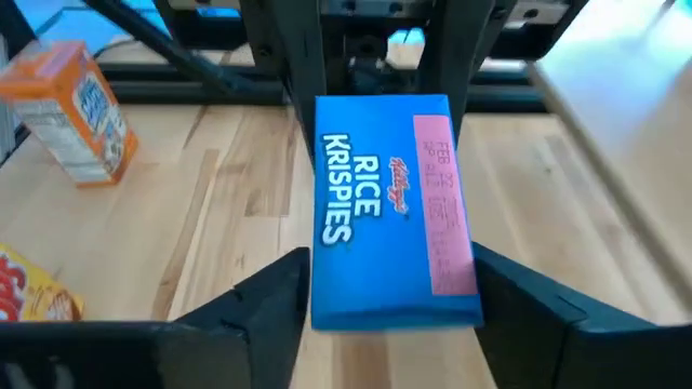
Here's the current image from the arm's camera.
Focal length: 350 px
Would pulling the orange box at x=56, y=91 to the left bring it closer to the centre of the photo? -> no
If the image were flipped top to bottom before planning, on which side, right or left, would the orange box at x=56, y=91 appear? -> left
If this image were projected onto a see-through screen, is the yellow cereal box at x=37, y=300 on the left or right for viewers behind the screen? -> right
